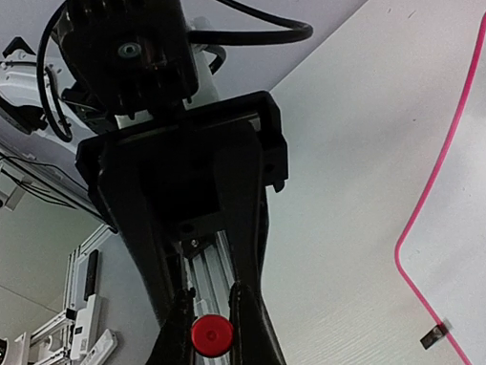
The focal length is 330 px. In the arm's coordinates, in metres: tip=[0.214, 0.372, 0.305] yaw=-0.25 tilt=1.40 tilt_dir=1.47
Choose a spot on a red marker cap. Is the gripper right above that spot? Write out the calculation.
Red marker cap: pixel (212, 331)
Going straight down, the gripper lands at: (411, 358)
Error right in the picture ≈ 0.014 m (as if seen from straight overhead; perspective puts the point's pixel left of the landing spot)
Error up in the picture ≈ -0.016 m (as if seen from straight overhead; perspective puts the point's pixel above the landing spot)
Picture right, in the arm's axes = (cos(yaw), sin(yaw)) = (cos(-0.25), sin(-0.25)) = (0.969, -0.247)
Picture up, in the arm's axes = (-sin(yaw), cos(yaw)) = (0.247, 0.969)
Move = error right * picture right + error up * picture up = 0.014 * (0.969, -0.247) + (-0.016) * (0.247, 0.969) = (0.010, -0.019) m
New position = tip + move = (0.214, 0.372) + (0.010, -0.019) = (0.224, 0.353) m
Distance to move = sqrt(0.010^2 + (-0.019)^2) = 0.021 m
Lined up (within 0.02 m)? 0.021 >= 0.02, so no
